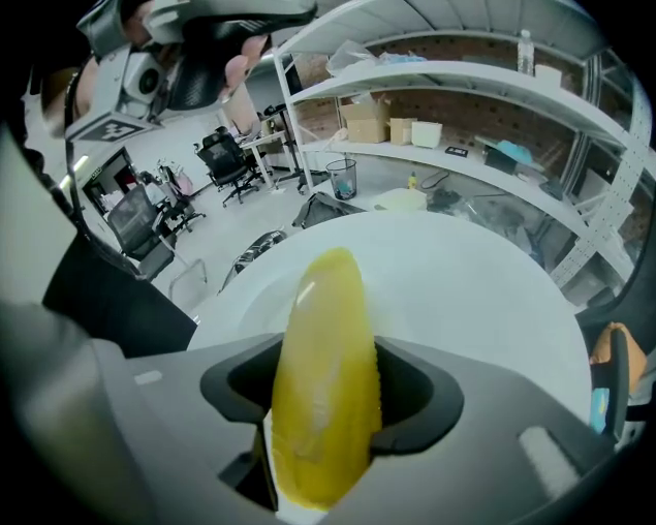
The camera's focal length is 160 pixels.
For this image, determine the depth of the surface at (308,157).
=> The surface at (308,157) sits 206.3 centimeters from the camera.
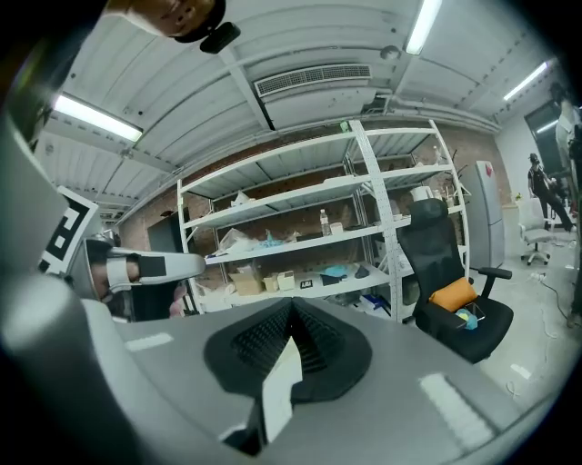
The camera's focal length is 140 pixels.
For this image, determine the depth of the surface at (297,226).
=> The surface at (297,226) sits 168.3 centimeters from the camera.
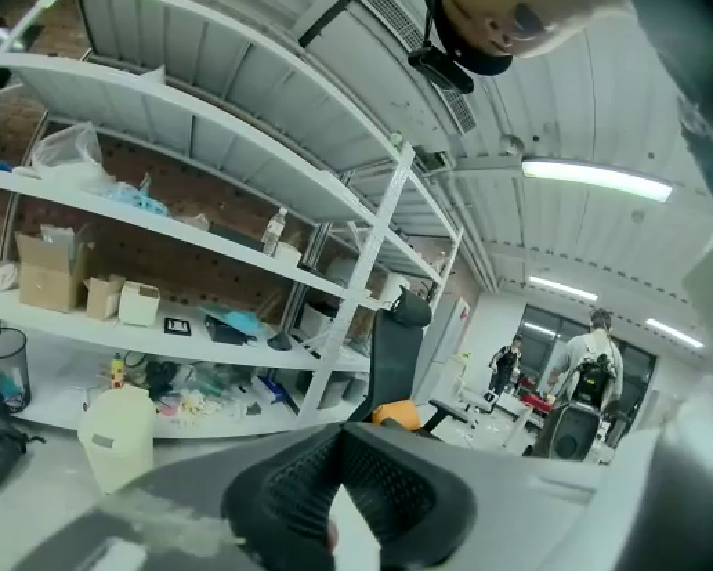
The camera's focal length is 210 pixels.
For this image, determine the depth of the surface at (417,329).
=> The surface at (417,329) sits 113.0 centimeters from the camera.
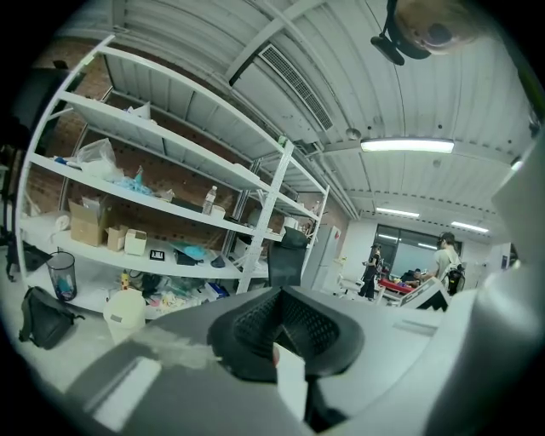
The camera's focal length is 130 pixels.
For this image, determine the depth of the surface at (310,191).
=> The surface at (310,191) sits 191.7 centimeters from the camera.
